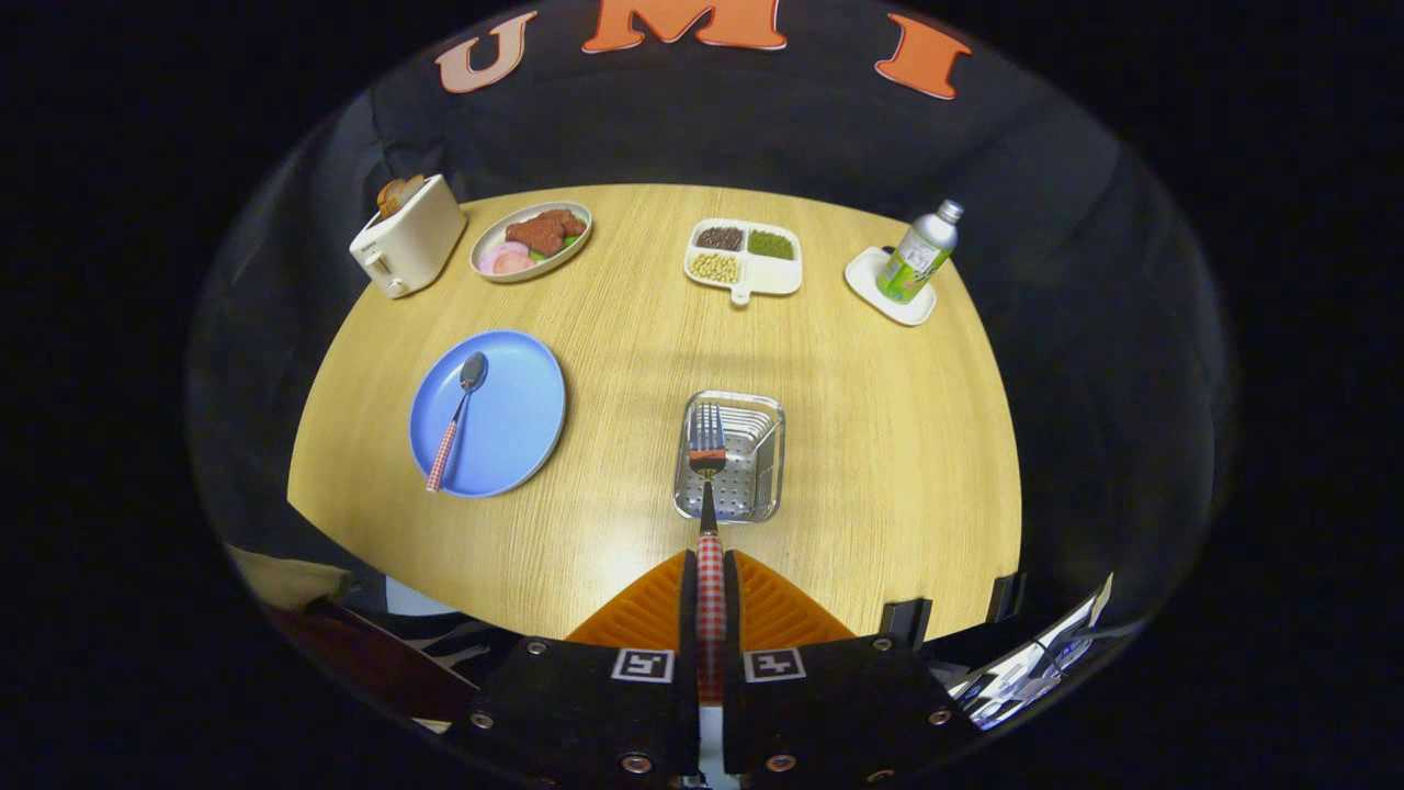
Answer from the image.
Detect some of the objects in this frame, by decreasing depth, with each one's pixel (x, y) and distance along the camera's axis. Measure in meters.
- white divided dish: [861, 273], 0.440 m
- white divided dish: [758, 273], 0.418 m
- spoon with checkered handle: [474, 370], 0.344 m
- blue plate: [509, 427], 0.334 m
- green silver bottle: [931, 238], 0.306 m

